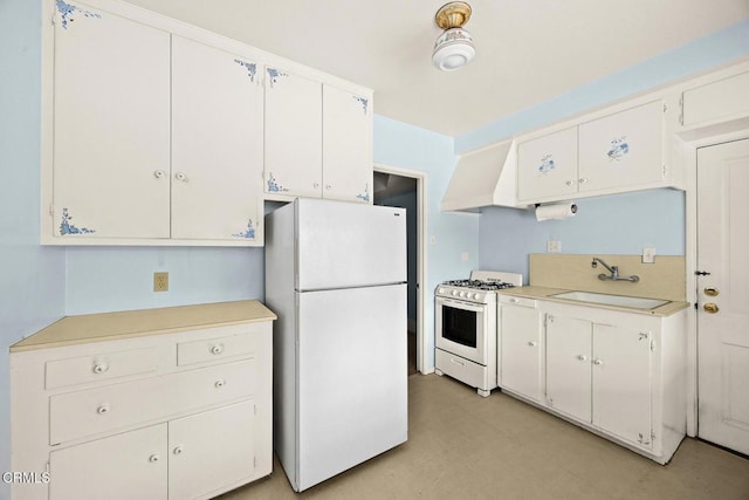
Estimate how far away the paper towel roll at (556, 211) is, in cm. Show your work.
Opposite edges: (534, 213), (577, 209)
True size ≈ 37.5 cm
Size in pixels = sqrt((577 - 534)^2 + (213 - 209)^2) = 43 px
Focal length ≈ 300 px
Depth = focal length * true size / size in pixels = 300 * 37.5 / 43 = 261.6 cm
